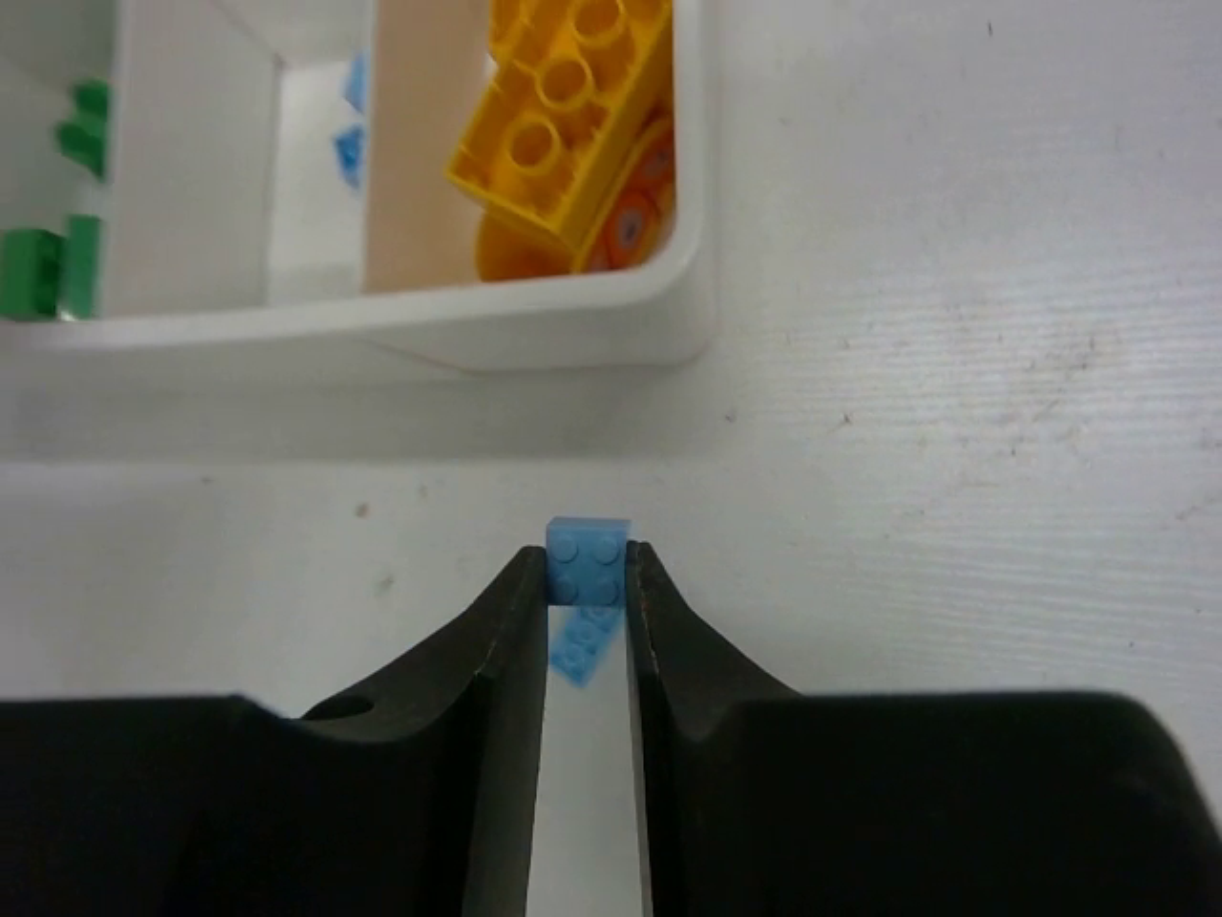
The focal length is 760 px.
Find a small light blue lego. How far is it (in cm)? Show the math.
Pixel: (587, 549)
Endpoints: (585, 604), (588, 518)
Span in the image = sqrt((588 - 585)^2 + (604 - 518)^2) = 86 px
Physical span ≈ 1.6 cm
Depth = focal length * physical span / span in the image = 760 * 1.6 / 86 = 14.1 cm
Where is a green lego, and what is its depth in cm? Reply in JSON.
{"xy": [31, 253], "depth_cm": 27.0}
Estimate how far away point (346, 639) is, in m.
0.257
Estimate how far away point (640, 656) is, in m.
0.092
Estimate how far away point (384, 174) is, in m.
0.191
